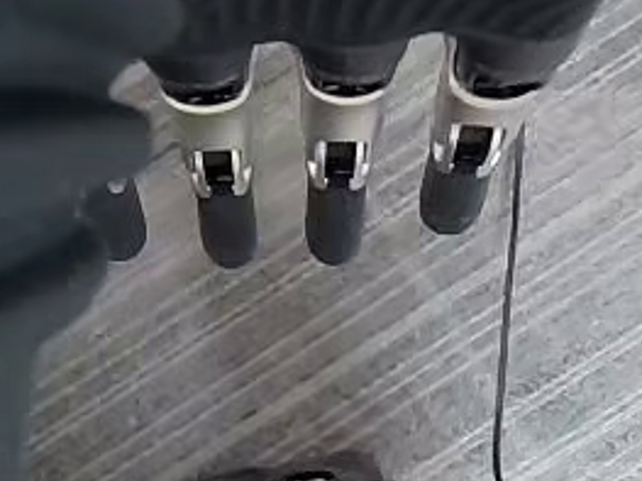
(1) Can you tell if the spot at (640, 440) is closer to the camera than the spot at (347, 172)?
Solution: No.
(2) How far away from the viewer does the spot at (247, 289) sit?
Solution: Looks like 60.8 centimetres.
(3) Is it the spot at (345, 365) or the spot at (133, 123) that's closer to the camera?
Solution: The spot at (133, 123), by the look of it.
